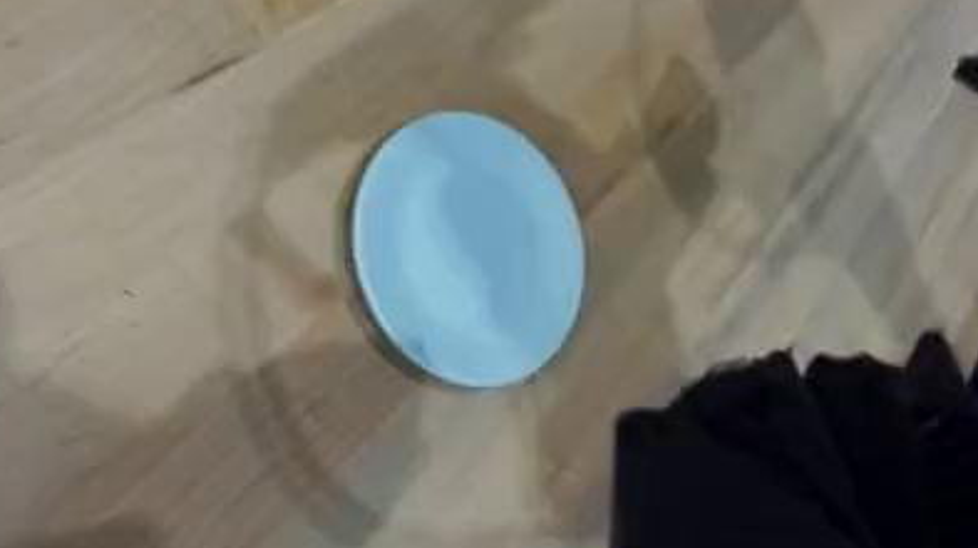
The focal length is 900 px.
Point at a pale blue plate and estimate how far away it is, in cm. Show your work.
Position in the image: (465, 219)
Edge pixels: (469, 112), (469, 385)
Size in the image = 385 - 112 = 273 px
Real size ≈ 11.4 cm
Distance = focal length · real size / size in the image = 900 · 11.4 / 273 = 37.6 cm
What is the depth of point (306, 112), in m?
0.337
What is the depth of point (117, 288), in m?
0.285
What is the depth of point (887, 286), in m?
0.616
